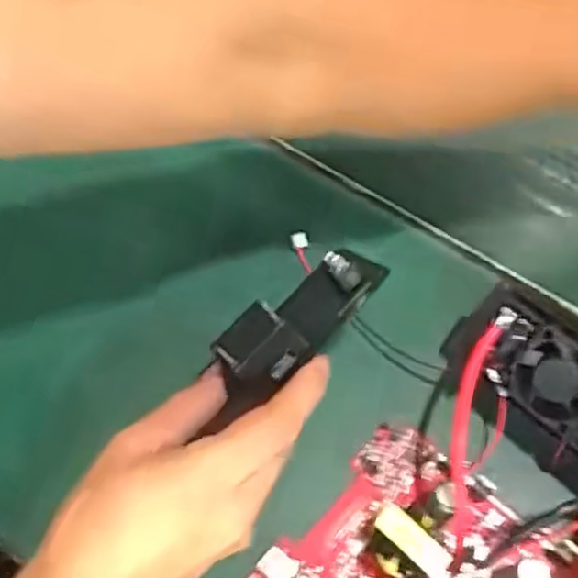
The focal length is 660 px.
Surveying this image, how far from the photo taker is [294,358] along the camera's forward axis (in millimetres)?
307

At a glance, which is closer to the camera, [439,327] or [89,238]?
[439,327]

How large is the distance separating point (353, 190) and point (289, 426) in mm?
192

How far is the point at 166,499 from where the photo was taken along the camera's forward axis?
0.264 meters

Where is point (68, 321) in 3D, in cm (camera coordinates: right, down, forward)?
(-12.6, 1.9, 37.5)

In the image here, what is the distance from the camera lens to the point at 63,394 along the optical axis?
1.174 ft

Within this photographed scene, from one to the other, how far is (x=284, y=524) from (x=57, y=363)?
0.152m

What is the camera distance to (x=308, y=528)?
0.319 m

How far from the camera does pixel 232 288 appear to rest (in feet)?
1.271

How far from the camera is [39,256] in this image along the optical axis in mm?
439

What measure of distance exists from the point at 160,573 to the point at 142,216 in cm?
22.6

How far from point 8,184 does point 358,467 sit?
28.5 cm

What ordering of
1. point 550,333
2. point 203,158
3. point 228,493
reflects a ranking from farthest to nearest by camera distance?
point 203,158, point 550,333, point 228,493

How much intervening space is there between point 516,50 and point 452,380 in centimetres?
16.7

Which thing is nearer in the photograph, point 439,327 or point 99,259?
point 439,327

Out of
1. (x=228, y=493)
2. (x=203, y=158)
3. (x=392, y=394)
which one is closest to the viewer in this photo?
(x=228, y=493)

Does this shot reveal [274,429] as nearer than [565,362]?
Yes

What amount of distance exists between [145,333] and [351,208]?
0.149 meters

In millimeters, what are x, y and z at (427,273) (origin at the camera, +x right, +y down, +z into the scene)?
(84, -9, 398)

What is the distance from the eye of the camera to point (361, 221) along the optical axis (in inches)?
16.17

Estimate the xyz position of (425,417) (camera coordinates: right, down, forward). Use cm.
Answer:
(7.3, 7.0, 35.3)

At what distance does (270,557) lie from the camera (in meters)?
0.308

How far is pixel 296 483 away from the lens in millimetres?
331
